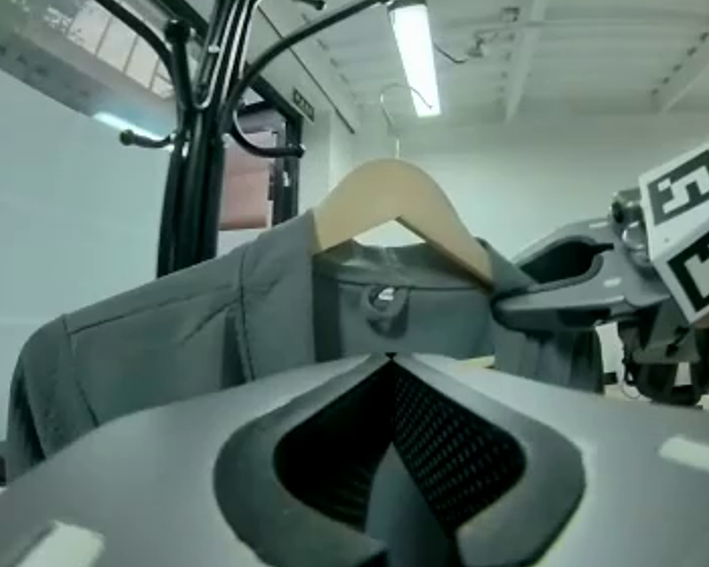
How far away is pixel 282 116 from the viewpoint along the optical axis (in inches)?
89.52

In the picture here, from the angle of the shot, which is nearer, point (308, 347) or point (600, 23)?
point (308, 347)

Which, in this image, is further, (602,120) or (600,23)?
(602,120)

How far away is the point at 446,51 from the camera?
5.997 feet

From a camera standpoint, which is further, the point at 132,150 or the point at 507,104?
the point at 507,104

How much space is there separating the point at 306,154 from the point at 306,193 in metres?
0.342

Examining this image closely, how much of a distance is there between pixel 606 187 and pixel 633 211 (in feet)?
10.280

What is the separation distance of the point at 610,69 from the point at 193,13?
3324 mm

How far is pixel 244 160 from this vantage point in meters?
2.436

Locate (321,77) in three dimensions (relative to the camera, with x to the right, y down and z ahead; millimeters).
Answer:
(-297, -1547, 1995)

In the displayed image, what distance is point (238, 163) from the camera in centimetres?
245.1

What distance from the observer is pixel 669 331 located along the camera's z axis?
0.141 meters

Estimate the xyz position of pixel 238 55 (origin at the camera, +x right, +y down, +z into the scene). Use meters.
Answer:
(-0.142, -0.249, 0.278)

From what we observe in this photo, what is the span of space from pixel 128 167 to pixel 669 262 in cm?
163.5

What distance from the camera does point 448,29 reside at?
62.50 inches

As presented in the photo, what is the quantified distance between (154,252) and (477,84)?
2.762 metres

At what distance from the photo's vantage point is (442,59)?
192.6 centimetres

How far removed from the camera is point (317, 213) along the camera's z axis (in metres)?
0.179

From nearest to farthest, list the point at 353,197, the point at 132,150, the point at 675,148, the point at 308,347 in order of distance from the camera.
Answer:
the point at 308,347, the point at 353,197, the point at 132,150, the point at 675,148

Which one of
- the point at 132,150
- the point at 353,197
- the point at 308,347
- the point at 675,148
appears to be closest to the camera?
the point at 308,347

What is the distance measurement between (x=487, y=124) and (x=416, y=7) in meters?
1.928

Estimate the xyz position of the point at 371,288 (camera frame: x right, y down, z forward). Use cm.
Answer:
(1.1, 0.3, 19.8)

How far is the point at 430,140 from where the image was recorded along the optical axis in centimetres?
278.9
